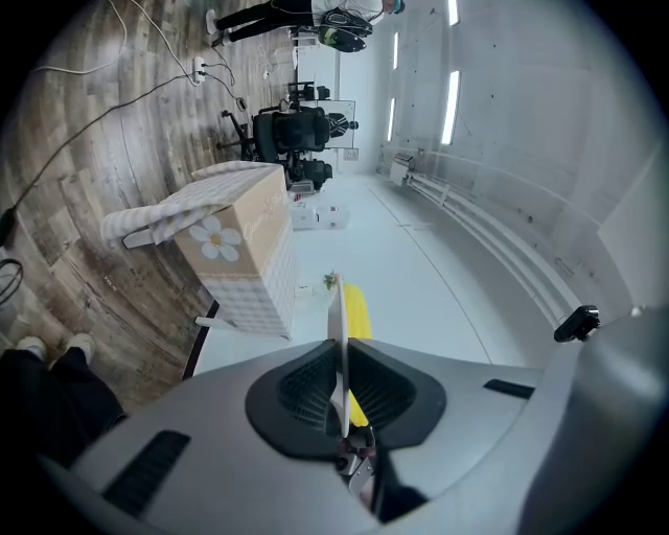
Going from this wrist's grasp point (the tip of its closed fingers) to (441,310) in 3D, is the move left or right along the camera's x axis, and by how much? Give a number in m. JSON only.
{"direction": "right", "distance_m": 0.888}

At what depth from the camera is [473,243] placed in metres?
2.023

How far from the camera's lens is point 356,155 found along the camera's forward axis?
192.67 inches

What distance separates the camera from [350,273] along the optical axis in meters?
1.479

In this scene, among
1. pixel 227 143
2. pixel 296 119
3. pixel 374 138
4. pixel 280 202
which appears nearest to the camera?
pixel 280 202

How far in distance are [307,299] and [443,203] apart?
234.2 cm

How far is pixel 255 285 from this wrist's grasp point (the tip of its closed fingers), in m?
0.572

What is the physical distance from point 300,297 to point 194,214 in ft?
2.805

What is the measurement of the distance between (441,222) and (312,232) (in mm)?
2300

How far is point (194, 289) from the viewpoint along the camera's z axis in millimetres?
942

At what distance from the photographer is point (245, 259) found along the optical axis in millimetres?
489

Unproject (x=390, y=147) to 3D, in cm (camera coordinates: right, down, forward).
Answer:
(176.1, -369.8, 430.4)

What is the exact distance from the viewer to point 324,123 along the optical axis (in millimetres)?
1423

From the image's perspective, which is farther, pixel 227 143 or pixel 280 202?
pixel 227 143

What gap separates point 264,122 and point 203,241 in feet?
4.911

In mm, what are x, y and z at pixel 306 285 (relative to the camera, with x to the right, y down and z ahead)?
(-216, 177, 1154)

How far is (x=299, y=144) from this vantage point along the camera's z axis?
1596 mm

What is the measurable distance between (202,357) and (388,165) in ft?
20.248

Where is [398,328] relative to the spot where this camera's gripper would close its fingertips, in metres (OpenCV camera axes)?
(0.450, 0.434, 0.946)

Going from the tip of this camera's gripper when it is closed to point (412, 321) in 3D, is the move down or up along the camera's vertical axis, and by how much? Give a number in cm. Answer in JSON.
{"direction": "down", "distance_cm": 40.2}

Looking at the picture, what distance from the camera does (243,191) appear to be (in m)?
0.436

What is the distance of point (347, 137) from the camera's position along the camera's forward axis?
3.368 metres

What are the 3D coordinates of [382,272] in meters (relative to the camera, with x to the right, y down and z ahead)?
(0.450, 0.100, 1.500)

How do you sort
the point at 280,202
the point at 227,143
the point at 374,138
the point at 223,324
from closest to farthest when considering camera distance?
the point at 280,202
the point at 223,324
the point at 227,143
the point at 374,138

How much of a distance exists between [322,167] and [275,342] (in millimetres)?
3126

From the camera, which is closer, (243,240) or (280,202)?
(243,240)
